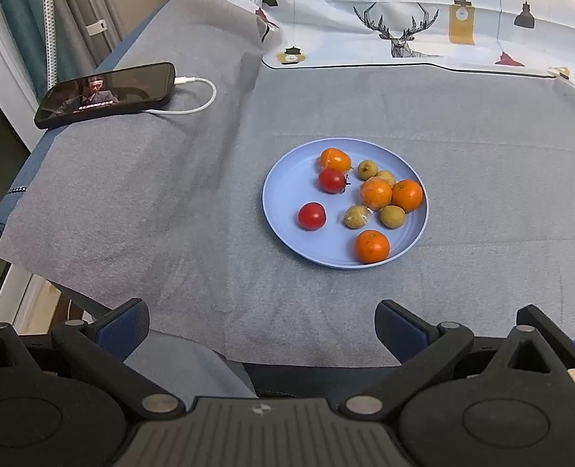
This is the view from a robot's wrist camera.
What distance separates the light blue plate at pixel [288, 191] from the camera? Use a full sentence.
The distance from the camera to the light blue plate at pixel [288, 191] is 41.7cm.
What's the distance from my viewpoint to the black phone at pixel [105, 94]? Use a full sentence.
The distance from the camera to the black phone at pixel [105, 94] is 30.5cm.
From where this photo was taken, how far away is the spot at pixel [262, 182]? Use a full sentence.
The camera sees the spot at pixel [262, 182] at a depth of 43.6cm.
